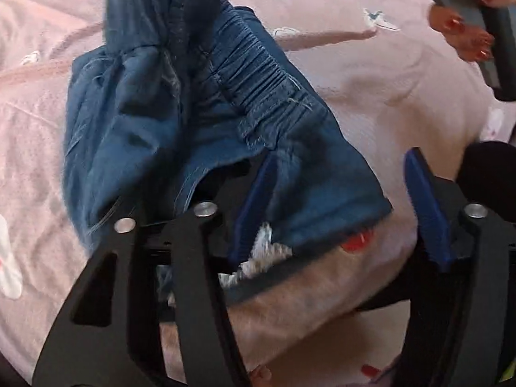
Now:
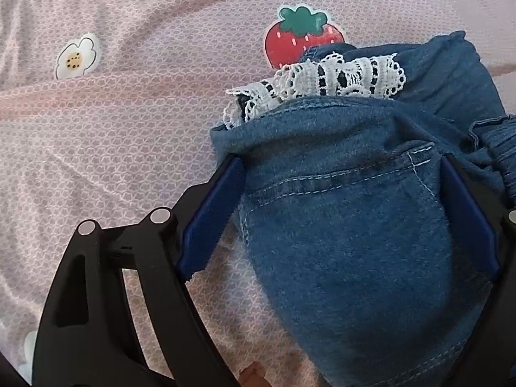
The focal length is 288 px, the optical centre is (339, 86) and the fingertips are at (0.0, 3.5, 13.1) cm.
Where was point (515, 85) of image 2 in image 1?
[344, 48]
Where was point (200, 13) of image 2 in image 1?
[92, 36]
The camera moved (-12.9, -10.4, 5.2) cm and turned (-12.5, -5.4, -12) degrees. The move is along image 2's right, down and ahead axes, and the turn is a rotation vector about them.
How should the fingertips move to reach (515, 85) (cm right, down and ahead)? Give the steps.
In image 1: (344, 48)
Lens distortion: too large to triangulate
Depth by eye ≈ 25.1 cm
Right of the camera ≈ 17.8 cm
Down from the camera ≈ -0.2 cm
Offset = (right, down, depth) − fingertips = (17.8, -0.2, 25.1) − (0.0, 3.5, 13.1) = (17.8, -3.7, 12.0) cm
Between the fingers? no
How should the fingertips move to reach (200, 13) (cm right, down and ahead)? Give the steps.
In image 1: (92, 36)
Lens distortion: too large to triangulate
Depth by eye ≈ 16.1 cm
Right of the camera ≈ -8.8 cm
Down from the camera ≈ -4.6 cm
Offset = (right, down, depth) − fingertips = (-8.8, -4.6, 16.1) − (0.0, 3.5, 13.1) = (-8.8, -8.1, 3.0) cm
Between the fingers? no
